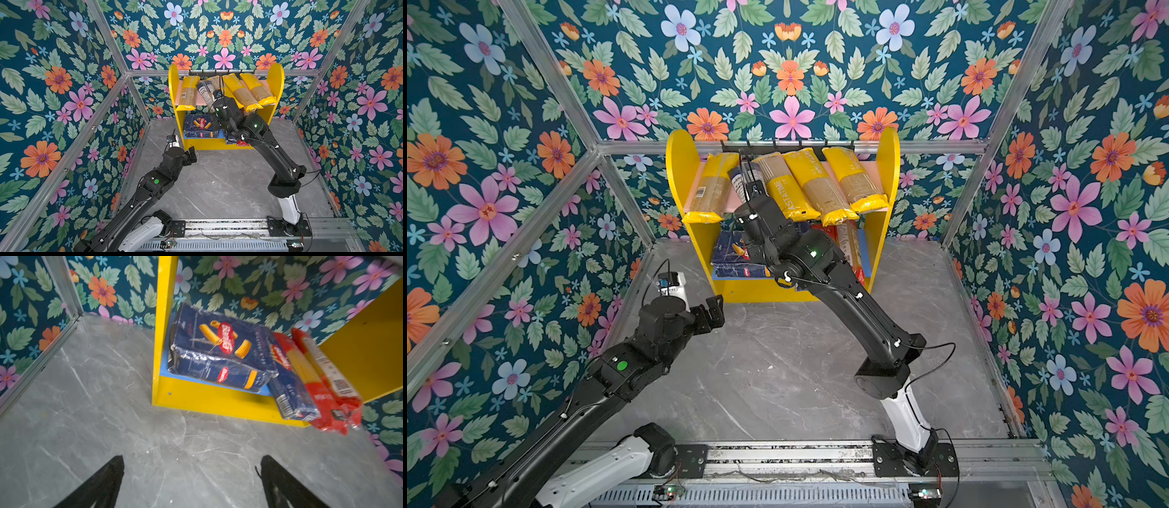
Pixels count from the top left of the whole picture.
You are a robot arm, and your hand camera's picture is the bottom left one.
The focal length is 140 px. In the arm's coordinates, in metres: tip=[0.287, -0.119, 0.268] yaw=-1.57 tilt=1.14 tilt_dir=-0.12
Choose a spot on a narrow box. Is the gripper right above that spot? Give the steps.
Narrow box: at (287, 387)
Where the gripper would land: (159, 489)
Gap right in the picture ≈ 0.220 m
Gap up in the picture ≈ 0.151 m
Picture right, in the arm's axes = (cos(yaw), sin(yaw)) = (cos(-1.57), sin(-1.57)) = (0.001, -1.000)
Picture up, in the arm's axes = (-sin(yaw), cos(yaw)) = (1.000, 0.001)
Move = gap right · picture right + gap up · picture up = 0.220 · (0.001, -1.000) + 0.151 · (1.000, 0.001) = (0.151, -0.220) m
Goal = tip + move = (0.287, -0.119) + (0.151, -0.220) = (0.438, -0.339) m
Length of the move = √(0.151² + (-0.220)²) = 0.267 m
Lined up (within 0.02 m)? 0.267 ≥ 0.02, so no
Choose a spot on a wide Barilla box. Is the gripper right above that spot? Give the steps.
Wide Barilla box: at (220, 343)
Where the gripper would land: (159, 489)
Gap right in the picture ≈ 0.067 m
Gap up in the picture ≈ 0.202 m
Picture right, in the arm's axes = (cos(yaw), sin(yaw)) = (cos(-1.57), sin(-1.57)) = (0.001, -1.000)
Picture up, in the arm's axes = (-sin(yaw), cos(yaw)) = (1.000, 0.001)
Move = gap right · picture right + gap up · picture up = 0.067 · (0.001, -1.000) + 0.202 · (1.000, 0.001) = (0.202, -0.067) m
Goal = tip + move = (0.287, -0.119) + (0.202, -0.067) = (0.489, -0.186) m
Length of the move = √(0.202² + (-0.067)²) = 0.213 m
Lined up (within 0.02 m)? 0.213 ≥ 0.02, so no
